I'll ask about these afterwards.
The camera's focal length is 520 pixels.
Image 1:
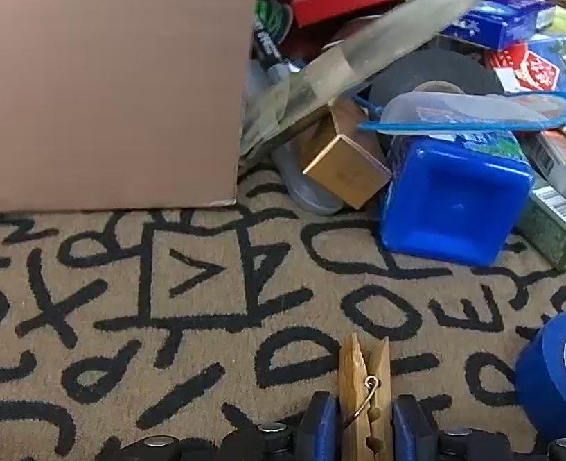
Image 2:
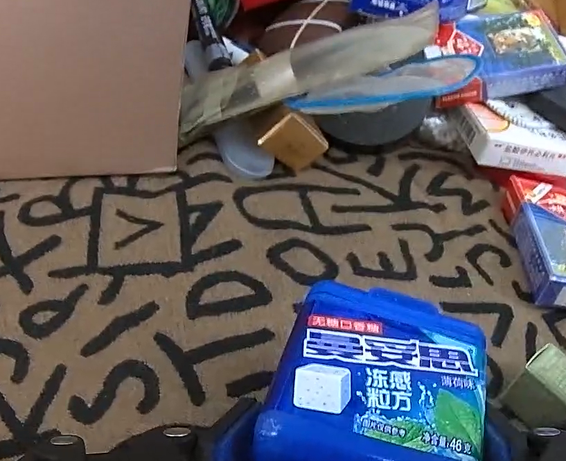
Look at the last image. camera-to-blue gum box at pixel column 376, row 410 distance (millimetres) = 108
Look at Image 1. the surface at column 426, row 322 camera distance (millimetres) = 195
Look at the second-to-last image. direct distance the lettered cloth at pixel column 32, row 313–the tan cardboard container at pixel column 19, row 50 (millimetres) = 96
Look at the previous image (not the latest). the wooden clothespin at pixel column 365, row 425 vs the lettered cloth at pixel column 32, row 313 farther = lettered cloth
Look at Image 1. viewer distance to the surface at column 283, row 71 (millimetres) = 296
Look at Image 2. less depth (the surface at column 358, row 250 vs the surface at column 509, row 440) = surface at column 509, row 440
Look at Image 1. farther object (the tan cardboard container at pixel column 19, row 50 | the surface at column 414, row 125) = surface at column 414, row 125
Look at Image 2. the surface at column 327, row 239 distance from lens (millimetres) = 240
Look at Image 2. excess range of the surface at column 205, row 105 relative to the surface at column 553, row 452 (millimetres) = 175
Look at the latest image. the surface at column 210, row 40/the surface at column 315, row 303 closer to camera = surface at column 315, row 303
